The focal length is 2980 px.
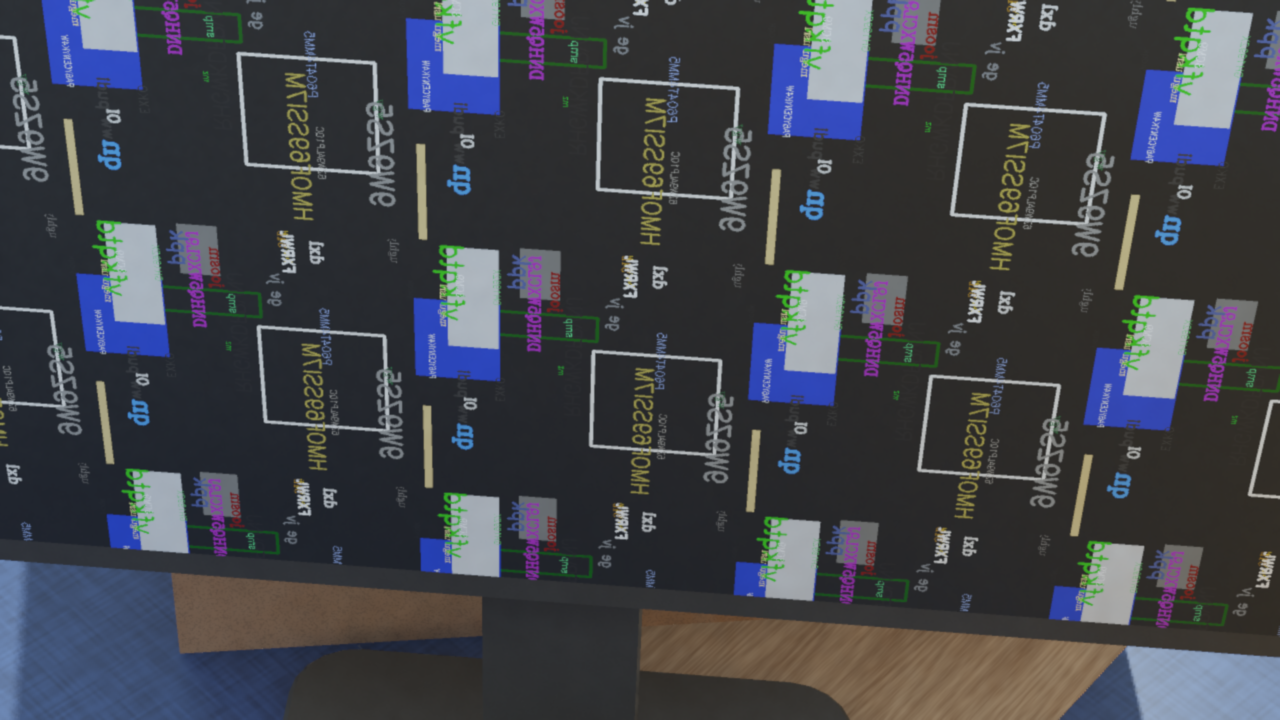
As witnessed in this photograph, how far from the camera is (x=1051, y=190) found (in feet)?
2.907

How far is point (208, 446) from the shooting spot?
3.228ft

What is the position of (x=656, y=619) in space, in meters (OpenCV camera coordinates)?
(0.007, 0.105, 1.200)

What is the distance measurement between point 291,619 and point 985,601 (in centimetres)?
30.8

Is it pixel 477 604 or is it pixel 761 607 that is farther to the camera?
pixel 477 604

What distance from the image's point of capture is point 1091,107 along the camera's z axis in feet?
2.837

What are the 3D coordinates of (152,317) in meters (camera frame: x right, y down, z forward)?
(-0.155, -0.014, 0.948)

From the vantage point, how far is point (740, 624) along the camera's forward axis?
120.4 centimetres

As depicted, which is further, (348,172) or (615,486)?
(615,486)

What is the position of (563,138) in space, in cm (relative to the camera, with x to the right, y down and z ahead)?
(-2.3, -6.6, 88.7)

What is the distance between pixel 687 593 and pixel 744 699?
15.8 cm

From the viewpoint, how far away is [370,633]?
1.188 meters

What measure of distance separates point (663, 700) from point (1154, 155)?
372 millimetres

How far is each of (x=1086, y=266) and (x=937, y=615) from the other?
0.161 m

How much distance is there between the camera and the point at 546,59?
34.18 inches

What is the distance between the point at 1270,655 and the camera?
101.2cm

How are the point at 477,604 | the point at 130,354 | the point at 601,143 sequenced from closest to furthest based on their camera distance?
1. the point at 601,143
2. the point at 130,354
3. the point at 477,604

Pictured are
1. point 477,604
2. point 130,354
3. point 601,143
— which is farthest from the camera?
point 477,604

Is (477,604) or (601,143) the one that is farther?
(477,604)

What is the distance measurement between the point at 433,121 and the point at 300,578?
208 mm

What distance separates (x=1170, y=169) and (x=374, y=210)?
0.788ft

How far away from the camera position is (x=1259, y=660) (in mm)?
1199

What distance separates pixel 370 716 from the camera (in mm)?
1149
